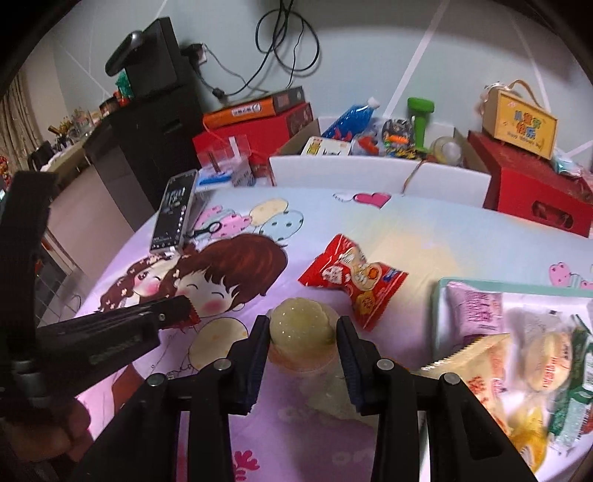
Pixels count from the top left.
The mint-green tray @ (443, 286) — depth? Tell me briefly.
Roughly 0.175 m from the viewpoint.
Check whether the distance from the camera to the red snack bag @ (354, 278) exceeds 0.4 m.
no
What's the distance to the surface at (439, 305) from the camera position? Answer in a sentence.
It's 0.160 m away.
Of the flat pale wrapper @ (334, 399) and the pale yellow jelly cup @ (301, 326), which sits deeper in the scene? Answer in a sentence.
I think the flat pale wrapper.
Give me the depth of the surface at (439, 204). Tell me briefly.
Approximately 0.285 m.
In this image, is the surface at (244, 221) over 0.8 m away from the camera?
no
